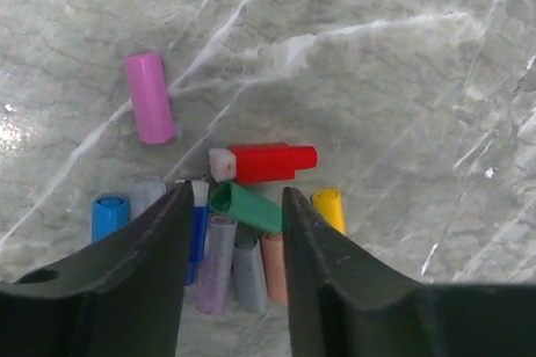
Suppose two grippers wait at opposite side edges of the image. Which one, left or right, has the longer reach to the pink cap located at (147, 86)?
right

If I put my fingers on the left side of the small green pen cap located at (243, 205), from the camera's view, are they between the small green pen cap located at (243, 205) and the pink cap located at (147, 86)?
yes

